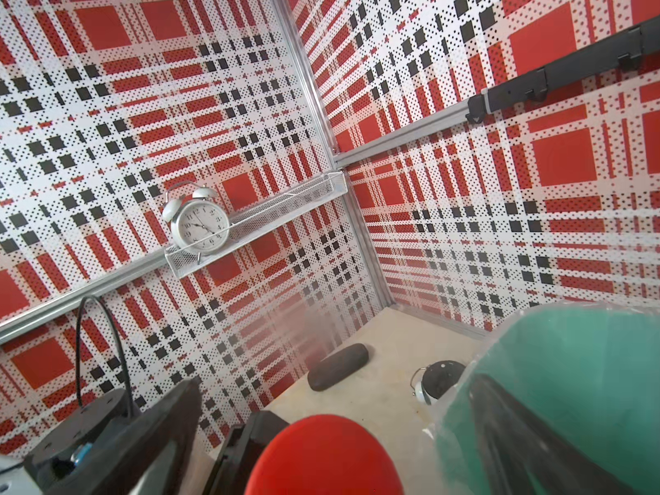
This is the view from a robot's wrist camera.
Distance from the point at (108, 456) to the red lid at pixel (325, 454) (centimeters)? Best guess: 7.5 cm.
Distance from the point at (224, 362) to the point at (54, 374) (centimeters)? Best guess: 32.2 cm.
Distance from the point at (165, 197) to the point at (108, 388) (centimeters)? Best guess: 40.0 cm.
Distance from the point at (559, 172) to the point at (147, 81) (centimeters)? Best guess: 79.7 cm.
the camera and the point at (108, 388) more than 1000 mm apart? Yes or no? no
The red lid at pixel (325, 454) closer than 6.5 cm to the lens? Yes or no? no
